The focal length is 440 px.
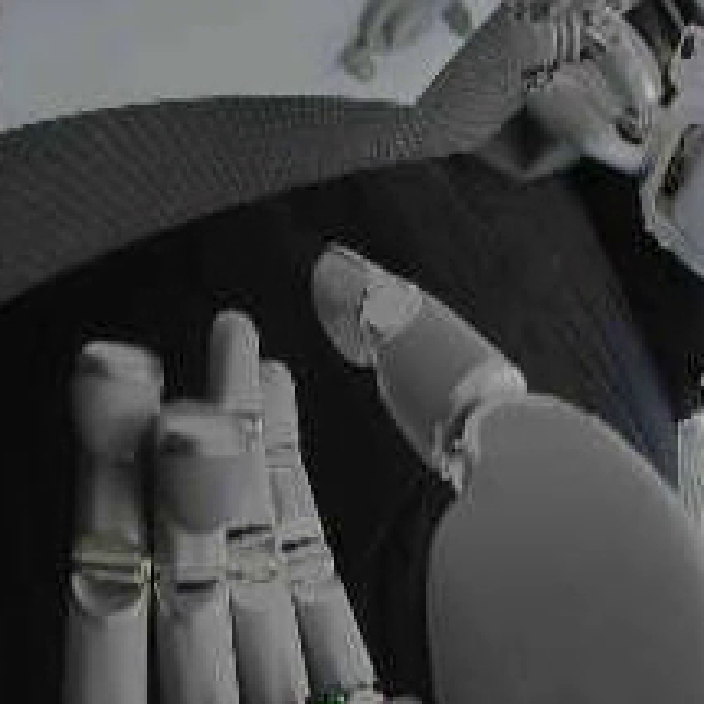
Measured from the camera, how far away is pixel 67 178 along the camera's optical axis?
0.658 ft

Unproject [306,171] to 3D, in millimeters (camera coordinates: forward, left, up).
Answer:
(414, 44, 139)

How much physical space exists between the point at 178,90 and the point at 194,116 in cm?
3.0

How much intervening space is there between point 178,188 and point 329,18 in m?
0.132

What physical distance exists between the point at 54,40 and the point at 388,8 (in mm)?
192

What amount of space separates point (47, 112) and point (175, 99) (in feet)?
0.242

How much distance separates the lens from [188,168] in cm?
27.8

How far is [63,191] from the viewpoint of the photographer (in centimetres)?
20.5

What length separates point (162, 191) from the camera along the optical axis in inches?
10.87

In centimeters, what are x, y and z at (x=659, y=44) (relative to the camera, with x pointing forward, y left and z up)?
(99.1, -85.8, 76.1)

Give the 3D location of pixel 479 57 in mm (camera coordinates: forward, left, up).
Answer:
(439, -133, 264)

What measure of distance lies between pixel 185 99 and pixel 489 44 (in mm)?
342

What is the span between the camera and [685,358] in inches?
89.03

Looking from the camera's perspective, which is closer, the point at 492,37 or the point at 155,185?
the point at 155,185

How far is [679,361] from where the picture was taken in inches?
89.78

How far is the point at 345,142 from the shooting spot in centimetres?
42.0

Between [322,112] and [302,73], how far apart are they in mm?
68

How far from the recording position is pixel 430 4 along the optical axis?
0.267 m

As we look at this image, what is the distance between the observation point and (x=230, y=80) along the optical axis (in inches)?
9.25
